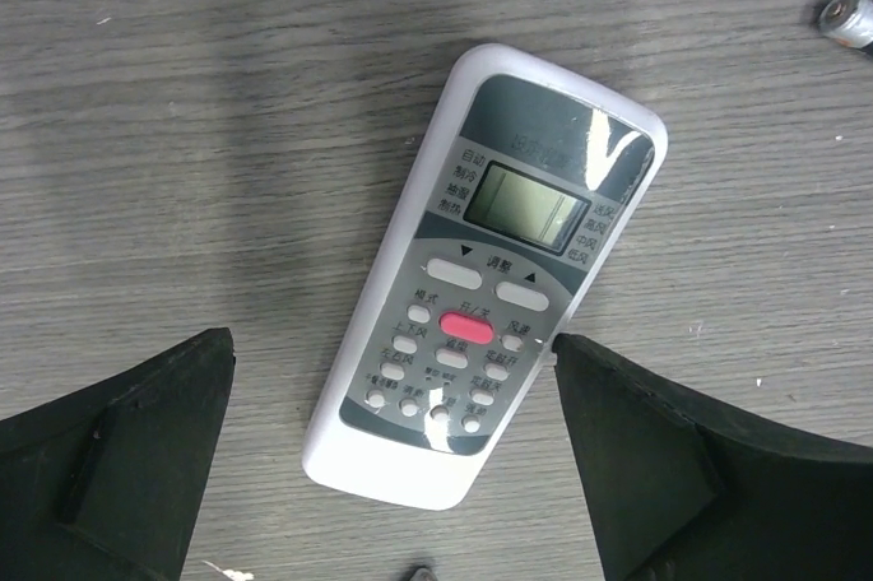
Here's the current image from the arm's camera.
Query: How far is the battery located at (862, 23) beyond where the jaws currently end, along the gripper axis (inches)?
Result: 1.6 in
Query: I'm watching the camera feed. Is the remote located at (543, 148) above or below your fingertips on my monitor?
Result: above
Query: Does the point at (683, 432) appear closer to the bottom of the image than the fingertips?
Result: yes
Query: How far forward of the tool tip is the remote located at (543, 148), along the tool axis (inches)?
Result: 0.8 in
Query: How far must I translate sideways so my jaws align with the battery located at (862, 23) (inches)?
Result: 4.2 in right
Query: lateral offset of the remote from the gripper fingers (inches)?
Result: 1.4 in right
